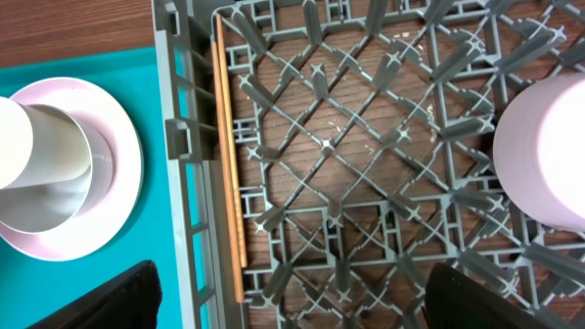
1. The surface at (243, 54) and the surface at (574, 158): which is further from the camera?
A) the surface at (243, 54)
B) the surface at (574, 158)
A)
2. Find the depth of the surface at (136, 79).
A) 186 millimetres
B) 343 millimetres
C) 634 millimetres
D) 101 millimetres
B)
3. Depth to the surface at (354, 116), please.
A) 426 millimetres
B) 299 millimetres
B)
